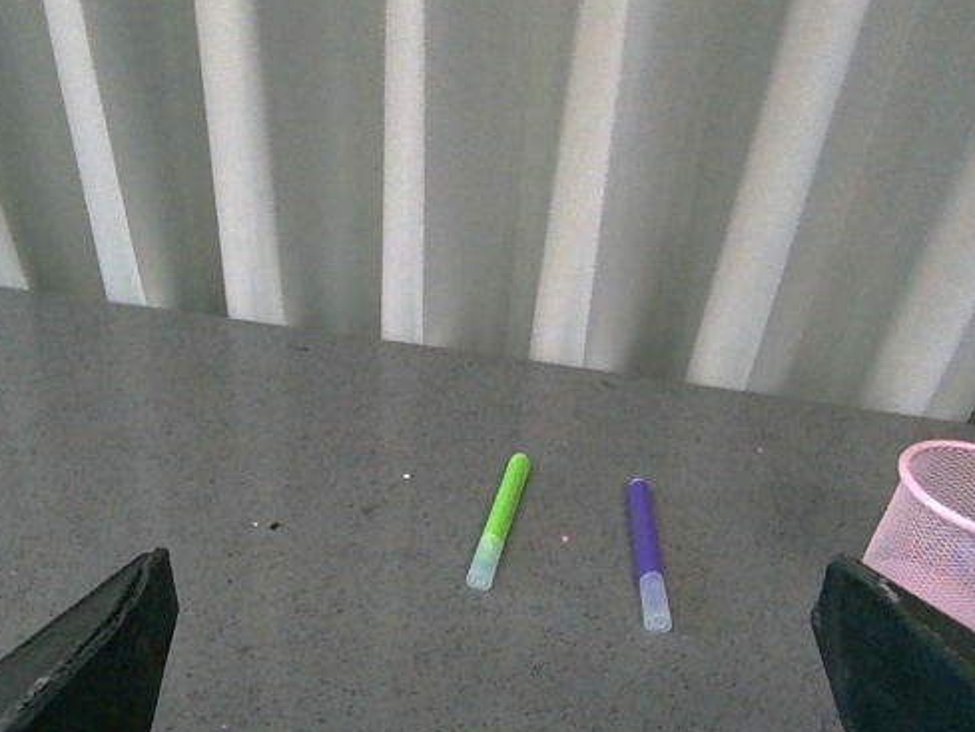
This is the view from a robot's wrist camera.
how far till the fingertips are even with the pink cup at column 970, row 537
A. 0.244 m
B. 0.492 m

A

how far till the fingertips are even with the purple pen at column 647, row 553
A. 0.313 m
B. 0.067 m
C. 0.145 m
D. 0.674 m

A

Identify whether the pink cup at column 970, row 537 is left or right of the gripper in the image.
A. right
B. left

A

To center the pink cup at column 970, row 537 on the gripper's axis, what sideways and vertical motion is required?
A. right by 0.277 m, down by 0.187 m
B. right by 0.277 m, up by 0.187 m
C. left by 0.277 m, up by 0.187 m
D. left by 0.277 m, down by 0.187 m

A

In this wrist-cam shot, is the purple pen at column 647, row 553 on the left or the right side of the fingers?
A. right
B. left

A

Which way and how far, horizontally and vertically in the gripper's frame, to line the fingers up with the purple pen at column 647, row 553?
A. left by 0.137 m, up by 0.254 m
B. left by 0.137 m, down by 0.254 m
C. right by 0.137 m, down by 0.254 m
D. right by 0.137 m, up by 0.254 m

C

